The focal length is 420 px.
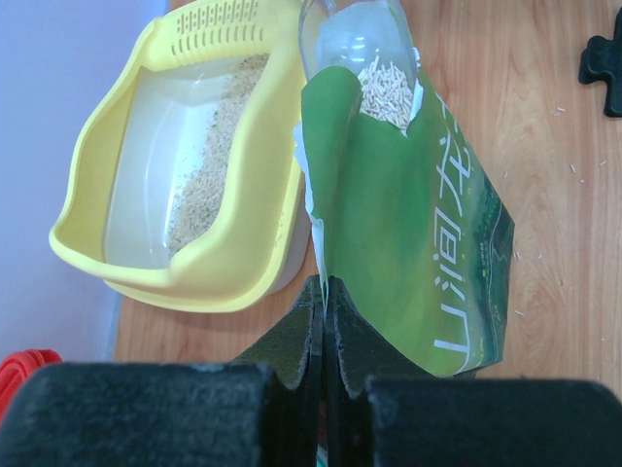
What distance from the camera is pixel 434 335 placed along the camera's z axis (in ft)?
0.641

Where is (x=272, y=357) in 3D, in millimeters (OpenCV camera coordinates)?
(-7, 24, 81)

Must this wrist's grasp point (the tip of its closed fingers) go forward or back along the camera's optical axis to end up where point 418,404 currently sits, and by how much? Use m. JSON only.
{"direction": "back", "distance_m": 0.117}

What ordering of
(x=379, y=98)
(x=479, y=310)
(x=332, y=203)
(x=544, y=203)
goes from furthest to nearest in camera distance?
(x=544, y=203) → (x=479, y=310) → (x=379, y=98) → (x=332, y=203)

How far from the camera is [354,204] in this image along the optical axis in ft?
0.512

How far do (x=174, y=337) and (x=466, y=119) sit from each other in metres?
0.440

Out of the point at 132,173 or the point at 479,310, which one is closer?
the point at 479,310

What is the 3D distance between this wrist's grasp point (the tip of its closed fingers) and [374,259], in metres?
0.025

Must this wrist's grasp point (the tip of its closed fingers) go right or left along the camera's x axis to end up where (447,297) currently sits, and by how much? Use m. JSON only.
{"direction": "right", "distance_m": 0.064}

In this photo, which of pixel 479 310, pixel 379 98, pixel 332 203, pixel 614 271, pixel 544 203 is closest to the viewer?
pixel 332 203

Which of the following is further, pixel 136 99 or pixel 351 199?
pixel 136 99

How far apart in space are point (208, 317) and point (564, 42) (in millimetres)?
489

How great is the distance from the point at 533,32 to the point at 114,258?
52.4 cm

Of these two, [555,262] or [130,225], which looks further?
[130,225]

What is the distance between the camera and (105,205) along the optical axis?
0.521m

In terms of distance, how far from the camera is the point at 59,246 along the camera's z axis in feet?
1.426

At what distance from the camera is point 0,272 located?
521 mm

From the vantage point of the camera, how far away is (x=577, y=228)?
35.1 cm

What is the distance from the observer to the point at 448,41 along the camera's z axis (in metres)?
0.444

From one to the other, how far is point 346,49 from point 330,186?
9.9 centimetres

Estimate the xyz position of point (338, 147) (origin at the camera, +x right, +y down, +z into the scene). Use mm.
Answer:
(10, -31, 154)

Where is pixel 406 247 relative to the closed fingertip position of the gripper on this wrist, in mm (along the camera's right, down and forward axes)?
(36, -13, 30)

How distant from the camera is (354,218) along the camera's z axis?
15.5 cm

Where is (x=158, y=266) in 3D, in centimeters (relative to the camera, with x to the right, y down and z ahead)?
(-20.2, 4.3, 56.7)

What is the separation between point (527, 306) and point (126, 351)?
1.687 feet

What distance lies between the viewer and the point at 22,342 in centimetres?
54.1

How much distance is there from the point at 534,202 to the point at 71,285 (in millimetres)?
589
